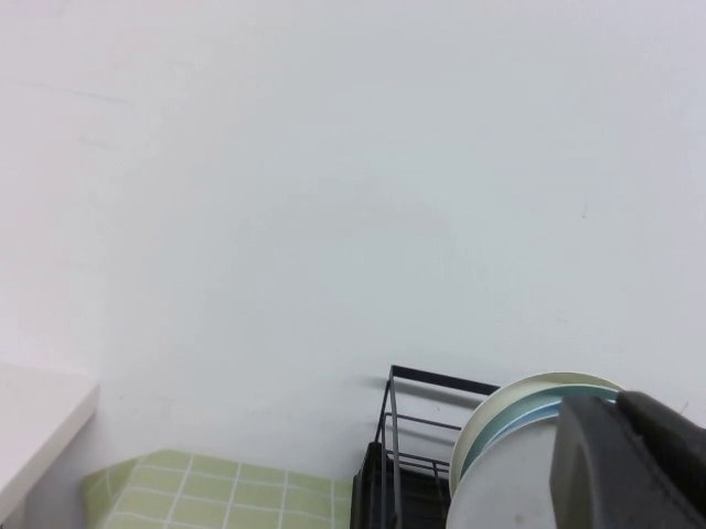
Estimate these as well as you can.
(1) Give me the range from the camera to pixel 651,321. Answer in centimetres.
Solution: 69.2 cm
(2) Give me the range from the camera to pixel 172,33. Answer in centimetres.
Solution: 62.2 cm
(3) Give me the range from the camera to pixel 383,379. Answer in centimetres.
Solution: 72.9 cm
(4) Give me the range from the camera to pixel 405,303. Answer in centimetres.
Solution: 69.7 cm
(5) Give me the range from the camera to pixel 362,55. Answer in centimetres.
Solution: 62.2 cm
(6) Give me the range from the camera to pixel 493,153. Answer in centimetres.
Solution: 64.5 cm
